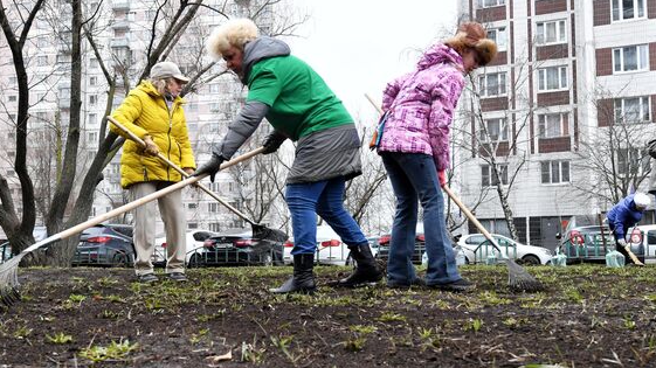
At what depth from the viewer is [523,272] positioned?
4.63 meters

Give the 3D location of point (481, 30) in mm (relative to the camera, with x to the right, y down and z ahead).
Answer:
(1093, -1092, 4869)

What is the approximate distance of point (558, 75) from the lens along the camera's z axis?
117ft

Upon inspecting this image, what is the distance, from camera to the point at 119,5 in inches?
2534

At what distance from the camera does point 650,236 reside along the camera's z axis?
18.2 metres

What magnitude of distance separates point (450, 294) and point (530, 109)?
87.1 ft

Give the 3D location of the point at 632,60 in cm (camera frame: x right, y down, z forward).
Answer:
(1531, -624, 3428)

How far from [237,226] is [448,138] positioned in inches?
1542

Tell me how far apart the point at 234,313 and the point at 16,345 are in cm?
100

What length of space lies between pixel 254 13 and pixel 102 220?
988cm

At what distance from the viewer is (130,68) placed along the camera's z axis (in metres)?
13.1

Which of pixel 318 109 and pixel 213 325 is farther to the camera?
pixel 318 109

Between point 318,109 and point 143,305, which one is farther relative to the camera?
point 318,109

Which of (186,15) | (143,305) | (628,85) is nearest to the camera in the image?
(143,305)

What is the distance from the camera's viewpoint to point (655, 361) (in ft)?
7.67

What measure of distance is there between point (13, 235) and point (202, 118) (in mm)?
56751

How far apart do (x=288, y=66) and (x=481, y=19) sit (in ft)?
86.6

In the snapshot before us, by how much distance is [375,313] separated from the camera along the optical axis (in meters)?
3.41

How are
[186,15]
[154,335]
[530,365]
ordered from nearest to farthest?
[530,365] < [154,335] < [186,15]

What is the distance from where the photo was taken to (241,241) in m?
15.6

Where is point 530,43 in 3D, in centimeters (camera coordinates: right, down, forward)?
(872, -605, 2941)

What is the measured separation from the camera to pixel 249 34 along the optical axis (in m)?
4.45

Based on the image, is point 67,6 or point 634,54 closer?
point 67,6
